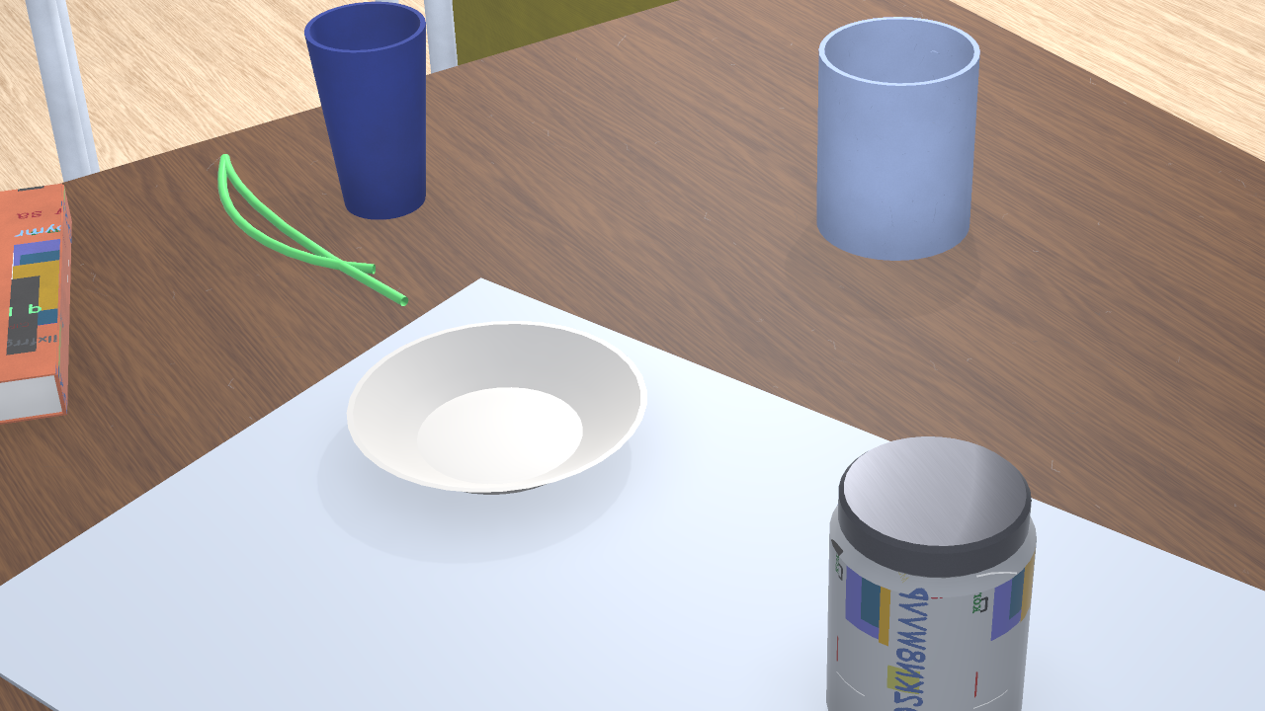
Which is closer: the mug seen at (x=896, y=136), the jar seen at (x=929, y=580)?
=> Looks like the jar.
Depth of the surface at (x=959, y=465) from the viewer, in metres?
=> About 0.799m from the camera.
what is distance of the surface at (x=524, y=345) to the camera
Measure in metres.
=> Estimated at 1.057m.
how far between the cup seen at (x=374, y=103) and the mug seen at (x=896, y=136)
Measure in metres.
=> It comes to 0.289m.
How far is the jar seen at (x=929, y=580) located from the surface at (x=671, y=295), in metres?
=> Approximately 0.388m.
